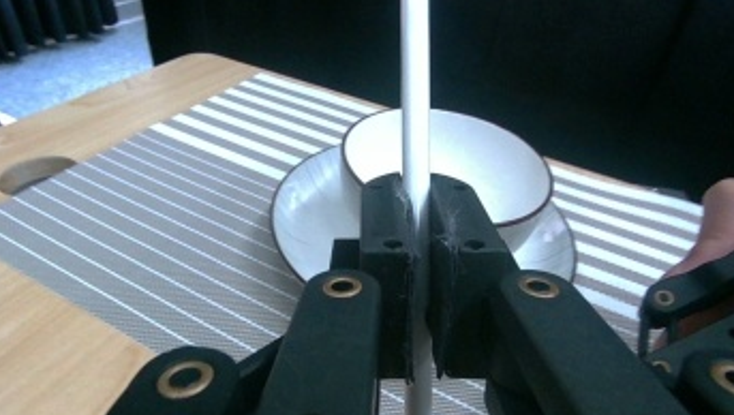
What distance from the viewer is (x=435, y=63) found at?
4.055 ft

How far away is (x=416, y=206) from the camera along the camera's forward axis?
99 mm

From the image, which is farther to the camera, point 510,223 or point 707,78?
point 707,78

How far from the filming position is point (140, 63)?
1.958 m

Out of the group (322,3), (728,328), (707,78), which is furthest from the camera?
(322,3)

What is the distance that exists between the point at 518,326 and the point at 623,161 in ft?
4.092

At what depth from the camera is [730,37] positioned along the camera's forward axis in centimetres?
91.7

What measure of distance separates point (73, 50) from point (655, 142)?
2.216 meters

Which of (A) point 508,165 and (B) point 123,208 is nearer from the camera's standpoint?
(A) point 508,165

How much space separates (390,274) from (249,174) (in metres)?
0.285

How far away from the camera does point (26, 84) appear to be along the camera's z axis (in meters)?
1.723

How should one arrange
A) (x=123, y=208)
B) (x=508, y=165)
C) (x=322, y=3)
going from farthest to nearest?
(x=322, y=3), (x=123, y=208), (x=508, y=165)

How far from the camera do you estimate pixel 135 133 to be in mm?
377

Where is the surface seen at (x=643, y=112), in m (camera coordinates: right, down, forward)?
(0.640, -0.221, 1.062)

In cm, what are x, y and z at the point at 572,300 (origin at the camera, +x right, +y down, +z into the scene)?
(3.1, 1.4, 6.9)

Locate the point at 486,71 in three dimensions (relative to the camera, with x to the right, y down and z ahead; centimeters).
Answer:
(30.8, -34.9, 118.4)

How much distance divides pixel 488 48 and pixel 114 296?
109.8 centimetres

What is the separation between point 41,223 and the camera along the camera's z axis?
0.943ft

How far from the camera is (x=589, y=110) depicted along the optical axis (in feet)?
3.658

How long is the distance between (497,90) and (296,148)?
940mm

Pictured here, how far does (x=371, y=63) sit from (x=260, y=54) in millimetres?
395

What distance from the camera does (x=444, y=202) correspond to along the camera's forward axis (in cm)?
9.5

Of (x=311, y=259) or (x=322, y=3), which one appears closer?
(x=311, y=259)
